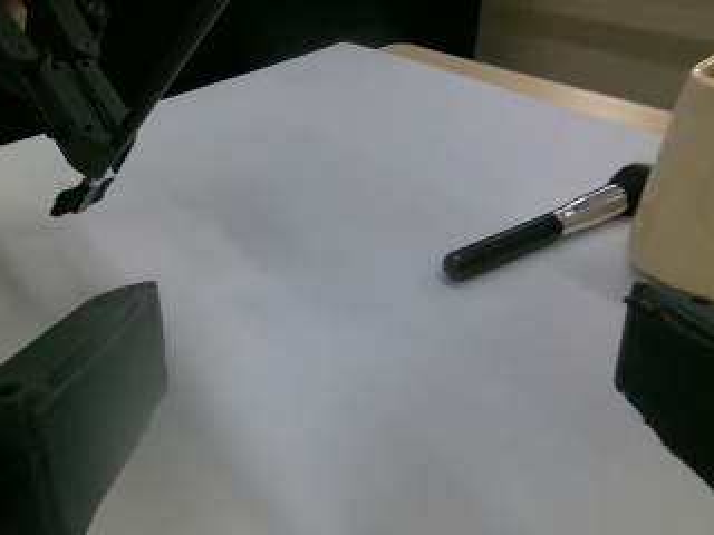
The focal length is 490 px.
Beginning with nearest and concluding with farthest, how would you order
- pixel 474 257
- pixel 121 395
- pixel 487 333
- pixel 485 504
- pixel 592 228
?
pixel 121 395 → pixel 485 504 → pixel 487 333 → pixel 474 257 → pixel 592 228

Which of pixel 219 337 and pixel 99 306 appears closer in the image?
pixel 99 306

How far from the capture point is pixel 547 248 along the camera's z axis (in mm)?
298

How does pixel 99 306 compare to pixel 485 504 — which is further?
pixel 485 504

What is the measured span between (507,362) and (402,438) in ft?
0.214

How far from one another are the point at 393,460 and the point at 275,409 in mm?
59

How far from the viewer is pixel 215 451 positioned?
209 mm

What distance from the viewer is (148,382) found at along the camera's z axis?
81 millimetres

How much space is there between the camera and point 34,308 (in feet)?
0.939

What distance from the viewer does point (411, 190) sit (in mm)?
359

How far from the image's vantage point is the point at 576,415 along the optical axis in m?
0.211

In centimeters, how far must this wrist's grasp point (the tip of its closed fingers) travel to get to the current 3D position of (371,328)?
14.7

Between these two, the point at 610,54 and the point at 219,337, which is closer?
the point at 219,337

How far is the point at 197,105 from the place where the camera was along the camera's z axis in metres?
0.518

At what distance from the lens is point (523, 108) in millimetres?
456

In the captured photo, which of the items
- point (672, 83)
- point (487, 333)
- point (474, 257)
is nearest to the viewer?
point (487, 333)

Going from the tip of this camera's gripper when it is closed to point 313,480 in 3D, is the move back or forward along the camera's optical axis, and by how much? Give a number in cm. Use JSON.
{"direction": "forward", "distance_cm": 8.4}

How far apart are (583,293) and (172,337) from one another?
0.226 metres

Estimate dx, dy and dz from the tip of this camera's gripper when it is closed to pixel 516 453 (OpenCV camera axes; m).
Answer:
(0.059, 0.070, 0.087)

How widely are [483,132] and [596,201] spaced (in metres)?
0.146

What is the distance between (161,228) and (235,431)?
0.184 m

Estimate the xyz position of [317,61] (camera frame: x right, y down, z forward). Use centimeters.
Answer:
(-4.9, -26.0, 60.7)

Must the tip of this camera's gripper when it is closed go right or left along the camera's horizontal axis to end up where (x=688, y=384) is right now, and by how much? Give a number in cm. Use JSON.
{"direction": "right", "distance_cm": 4.5}

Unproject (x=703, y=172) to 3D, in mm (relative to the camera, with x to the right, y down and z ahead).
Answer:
(155, -42, 218)

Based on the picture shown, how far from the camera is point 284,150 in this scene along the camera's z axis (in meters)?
0.424

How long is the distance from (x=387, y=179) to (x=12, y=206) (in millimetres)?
301

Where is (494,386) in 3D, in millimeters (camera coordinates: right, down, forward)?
(63, 55, 225)
